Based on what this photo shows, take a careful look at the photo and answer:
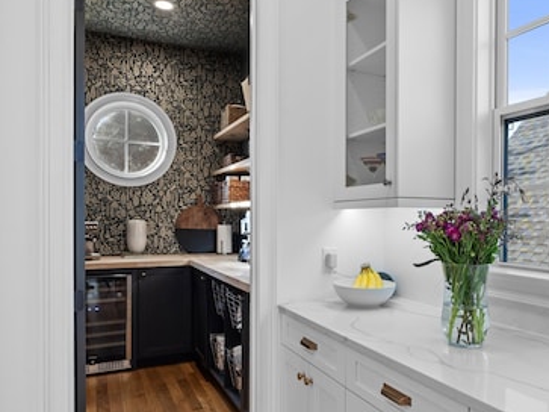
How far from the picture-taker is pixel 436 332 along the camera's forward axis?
1.66m

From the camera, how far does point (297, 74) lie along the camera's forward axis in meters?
2.28

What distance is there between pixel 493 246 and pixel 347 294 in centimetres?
77

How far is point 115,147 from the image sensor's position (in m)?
4.58

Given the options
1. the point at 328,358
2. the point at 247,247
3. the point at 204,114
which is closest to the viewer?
the point at 328,358

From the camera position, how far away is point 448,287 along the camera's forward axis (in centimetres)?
151

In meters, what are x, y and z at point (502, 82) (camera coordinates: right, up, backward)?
(0.90, 0.49, -1.85)

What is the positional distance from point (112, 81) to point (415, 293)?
3.53 meters

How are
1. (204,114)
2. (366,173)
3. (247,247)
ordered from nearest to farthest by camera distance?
(366,173) → (247,247) → (204,114)

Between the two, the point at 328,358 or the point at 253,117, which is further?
the point at 253,117

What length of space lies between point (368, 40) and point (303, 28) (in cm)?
35

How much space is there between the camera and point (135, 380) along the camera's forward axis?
3758 mm

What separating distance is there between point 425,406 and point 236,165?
10.2 ft

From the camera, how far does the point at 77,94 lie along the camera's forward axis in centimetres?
204

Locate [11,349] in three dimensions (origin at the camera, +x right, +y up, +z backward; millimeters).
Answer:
(-946, -523, -1846)

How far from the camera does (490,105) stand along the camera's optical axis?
6.09 ft

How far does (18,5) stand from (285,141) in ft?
3.65

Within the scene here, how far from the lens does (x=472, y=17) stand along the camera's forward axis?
1864 mm

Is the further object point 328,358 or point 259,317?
point 259,317

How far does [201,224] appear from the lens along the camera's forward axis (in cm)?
474

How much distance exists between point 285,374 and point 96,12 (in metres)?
3.29

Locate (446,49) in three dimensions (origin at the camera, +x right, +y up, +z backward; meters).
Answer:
(0.70, 0.63, -1.93)
